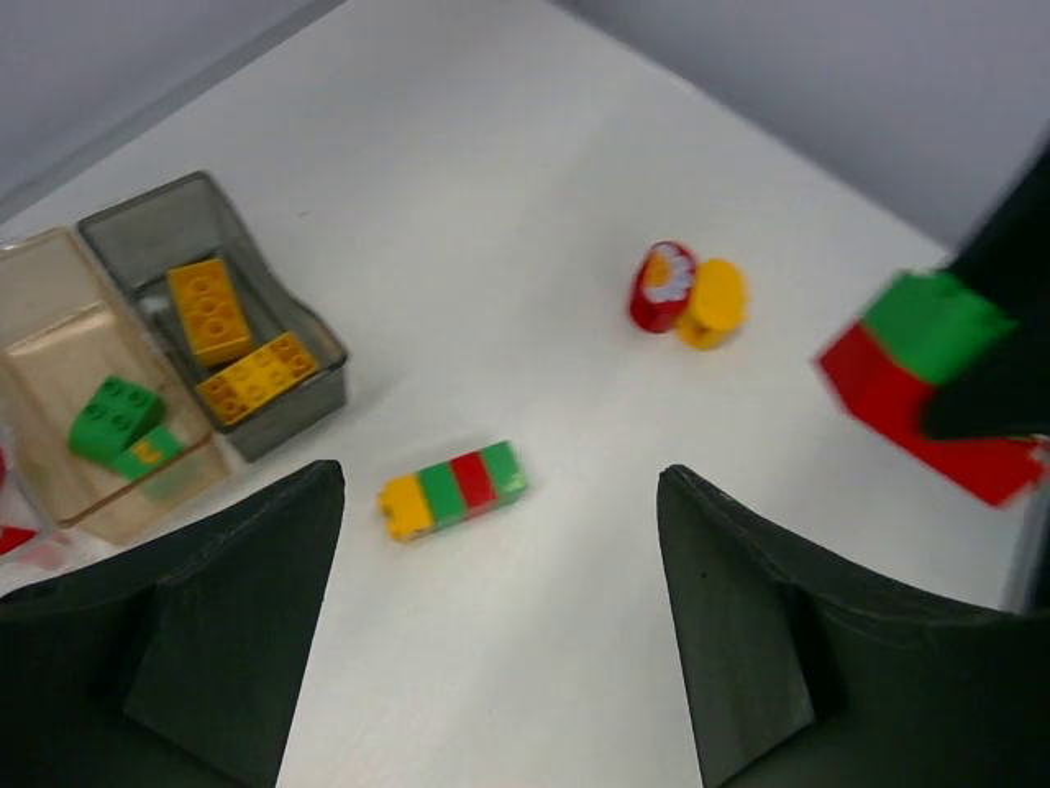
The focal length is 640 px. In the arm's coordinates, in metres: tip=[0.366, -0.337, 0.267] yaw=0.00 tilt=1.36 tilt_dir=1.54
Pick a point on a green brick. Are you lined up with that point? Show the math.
Green brick: pixel (927, 320)
Where the gripper would land if lowered straight down: (432, 628)
Offset right in the picture ≈ 0.112 m
Offset up in the picture ≈ 0.044 m
Picture right, in the arm's axes = (cos(yaw), sin(yaw)) = (cos(0.00), sin(0.00)) = (1.000, 0.000)
Picture up, in the arm's axes = (-sin(yaw), cos(yaw)) = (0.000, 1.000)
Move = offset right × picture right + offset up × picture up = 0.112 × (1.000, 0.000) + 0.044 × (0.000, 1.000) = (0.112, 0.044) m
Target = tip + move = (0.366, -0.337) + (0.112, 0.044) = (0.478, -0.293) m
Length of the move = √(0.112² + 0.044²) = 0.120 m
Lined up (within 0.02 m)? 0.120 ≥ 0.02, so no
